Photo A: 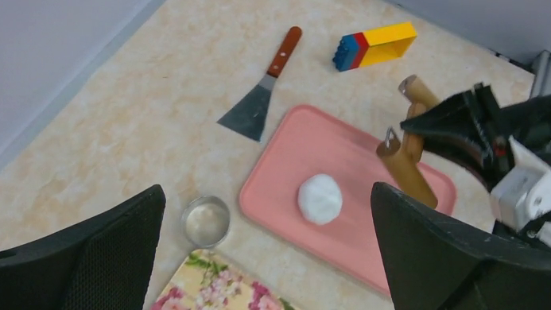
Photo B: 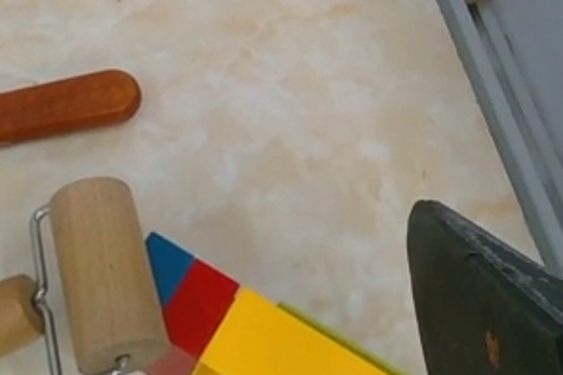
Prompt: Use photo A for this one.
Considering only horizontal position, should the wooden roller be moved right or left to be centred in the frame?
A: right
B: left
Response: B

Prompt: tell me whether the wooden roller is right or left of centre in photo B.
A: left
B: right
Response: A

